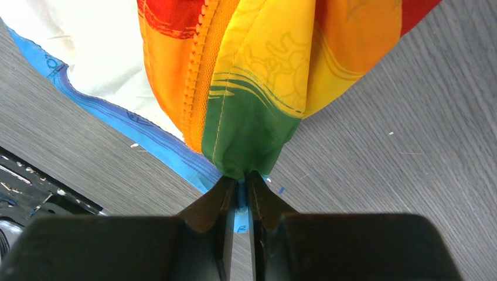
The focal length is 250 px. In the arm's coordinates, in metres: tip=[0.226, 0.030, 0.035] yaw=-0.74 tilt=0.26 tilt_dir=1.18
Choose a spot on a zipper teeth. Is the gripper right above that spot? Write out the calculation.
Zipper teeth: pixel (199, 27)
Where the gripper would land: (244, 144)
Error right in the picture: about -0.010 m
Error up in the picture: about 0.084 m
Picture right, in the arm's axes = (cos(yaw), sin(yaw)) = (cos(-0.74), sin(-0.74)) = (0.738, -0.674)
Picture up, in the arm's axes = (-sin(yaw), cos(yaw)) = (0.674, 0.738)
Move = error right * picture right + error up * picture up = -0.010 * (0.738, -0.674) + 0.084 * (0.674, 0.738) = (0.049, 0.069) m
New position = tip + move = (0.226, 0.030) + (0.049, 0.069) = (0.275, 0.099) m
Length of the move = sqrt(0.049^2 + 0.069^2) = 0.085 m
Lined up (within 0.02 m)? 0.085 >= 0.02, so no
